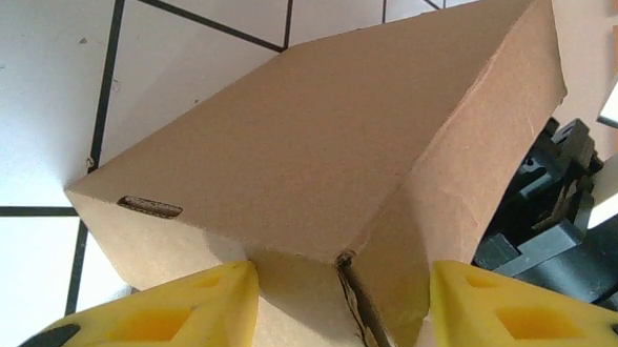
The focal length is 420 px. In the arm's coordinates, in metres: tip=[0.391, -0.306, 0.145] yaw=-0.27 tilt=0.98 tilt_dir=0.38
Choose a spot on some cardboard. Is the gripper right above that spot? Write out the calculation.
Cardboard: pixel (355, 162)
Going straight down, the gripper lands at: (340, 279)
Offset right in the picture ~ 0.008 m
Offset up in the picture ~ 0.026 m
Picture right, in the arm's axes = (cos(yaw), sin(yaw)) = (cos(-0.27), sin(-0.27)) = (0.964, -0.267)
Picture up, in the arm's axes = (-sin(yaw), cos(yaw)) = (0.267, 0.964)
Move = offset right * picture right + offset up * picture up = 0.008 * (0.964, -0.267) + 0.026 * (0.267, 0.964) = (0.015, 0.023) m
Target = tip + move = (0.391, -0.306) + (0.015, 0.023) = (0.406, -0.283) m
Length of the move = sqrt(0.015**2 + 0.023**2) = 0.027 m
Lined up (within 0.02 m)? 0.027 >= 0.02, so no
